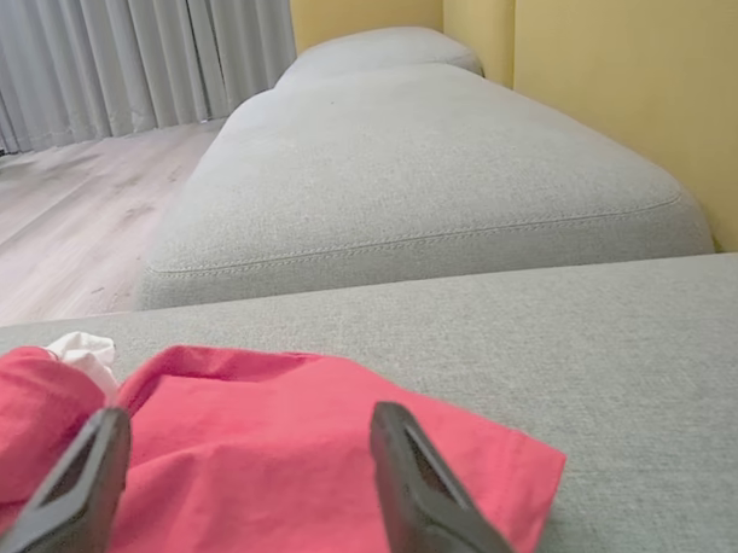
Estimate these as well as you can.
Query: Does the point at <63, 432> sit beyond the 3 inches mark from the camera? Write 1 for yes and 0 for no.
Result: 1
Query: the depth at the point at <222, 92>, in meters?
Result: 3.540 meters
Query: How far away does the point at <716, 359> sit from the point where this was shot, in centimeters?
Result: 27.2 centimeters
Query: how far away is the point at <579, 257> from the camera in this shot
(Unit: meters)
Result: 0.572 meters
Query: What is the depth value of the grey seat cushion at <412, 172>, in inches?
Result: 25.5 inches
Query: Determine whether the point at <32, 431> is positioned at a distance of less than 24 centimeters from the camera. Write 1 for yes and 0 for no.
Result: 1
